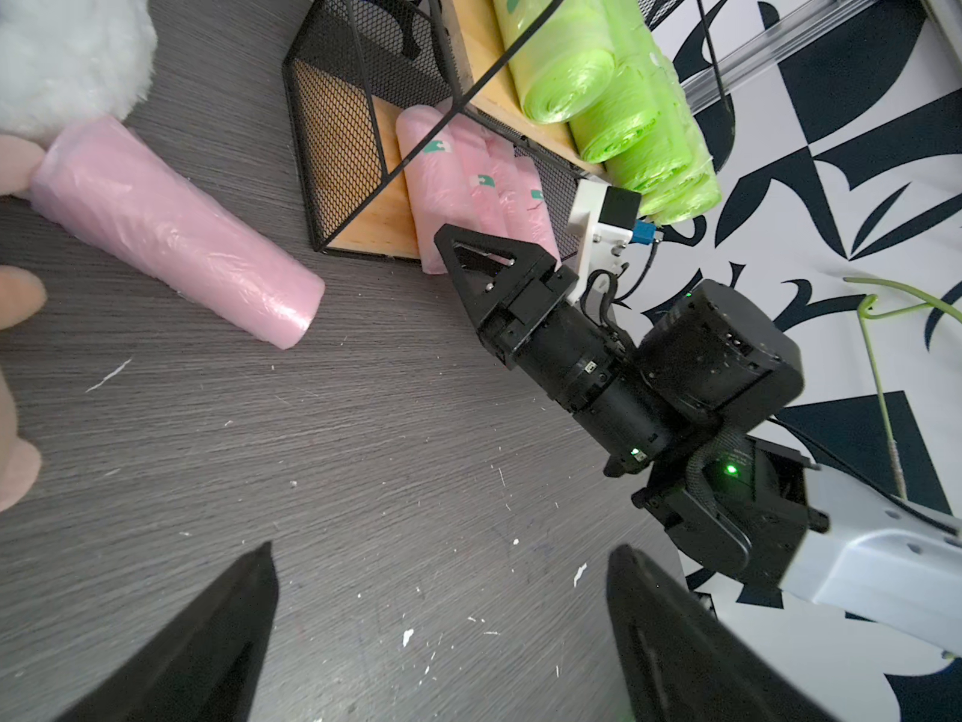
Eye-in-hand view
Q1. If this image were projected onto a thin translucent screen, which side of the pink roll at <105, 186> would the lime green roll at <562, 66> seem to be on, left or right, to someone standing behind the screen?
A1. Left

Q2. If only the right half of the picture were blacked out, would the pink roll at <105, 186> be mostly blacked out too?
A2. No

